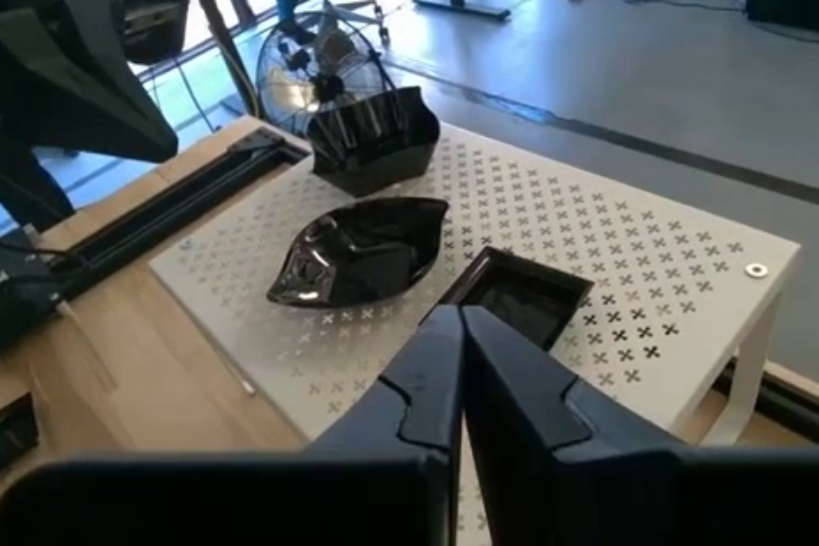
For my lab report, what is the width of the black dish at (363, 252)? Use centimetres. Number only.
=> 8.9
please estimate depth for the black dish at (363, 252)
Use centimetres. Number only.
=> 31.4
